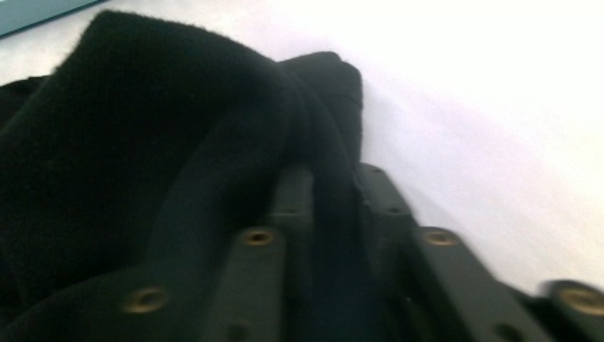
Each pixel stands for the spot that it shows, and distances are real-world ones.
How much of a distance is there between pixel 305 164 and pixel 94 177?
0.207ft

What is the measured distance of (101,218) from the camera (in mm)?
92

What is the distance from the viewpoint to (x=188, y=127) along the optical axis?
0.093 meters

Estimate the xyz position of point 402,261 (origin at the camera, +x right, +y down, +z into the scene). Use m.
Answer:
(0.025, 0.022, 0.076)

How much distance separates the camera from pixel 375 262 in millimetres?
81

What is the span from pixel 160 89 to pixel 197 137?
17 millimetres

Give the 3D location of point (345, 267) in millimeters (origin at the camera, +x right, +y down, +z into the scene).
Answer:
(13, 27, 87)

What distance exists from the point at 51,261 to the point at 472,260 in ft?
0.364

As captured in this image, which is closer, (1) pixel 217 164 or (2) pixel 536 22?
(1) pixel 217 164

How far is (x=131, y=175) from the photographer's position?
0.092 meters

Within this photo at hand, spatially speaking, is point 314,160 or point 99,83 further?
point 314,160

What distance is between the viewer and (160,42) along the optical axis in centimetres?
8.1

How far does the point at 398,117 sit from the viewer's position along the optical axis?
0.459 feet

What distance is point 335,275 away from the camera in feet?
0.282

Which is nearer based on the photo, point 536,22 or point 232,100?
point 232,100

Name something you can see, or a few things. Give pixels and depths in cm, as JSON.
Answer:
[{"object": "dark cloth", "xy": [141, 141], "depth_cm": 9.0}]

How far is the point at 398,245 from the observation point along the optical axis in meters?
0.077
